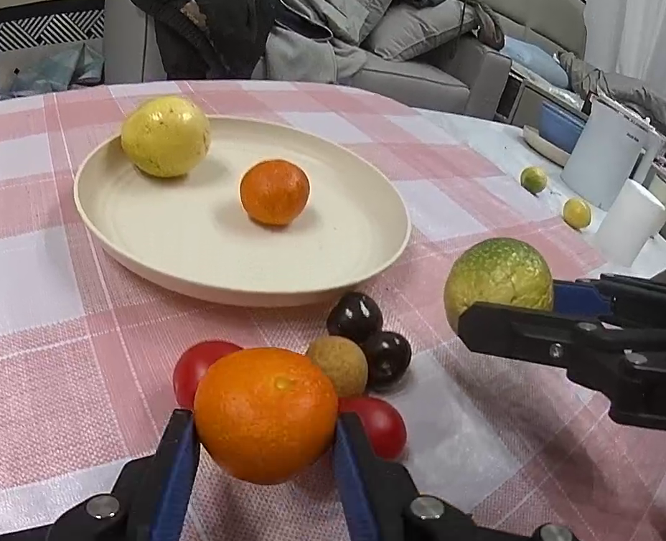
Straight-line distance, the spot at pixel (194, 62) to the spot at pixel (74, 259)? [m] Answer in JSON.
Answer: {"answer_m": 0.788}
What's the camera's distance to the spot at pixel (537, 359)? [m] Answer in JSON.
Answer: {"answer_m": 0.142}
Length of the straight line joining the spot at pixel (141, 311) and the spot at pixel (41, 151)? [m] Answer in JSON.
Answer: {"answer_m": 0.193}
Along the viewing direction, how far away is the spot at pixel (74, 259)? [m] Answer in JSON.
Answer: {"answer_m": 0.198}
Tell me the distance from the viewpoint to the spot at pixel (41, 151). [m] Answer in JSON.
Answer: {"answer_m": 0.272}
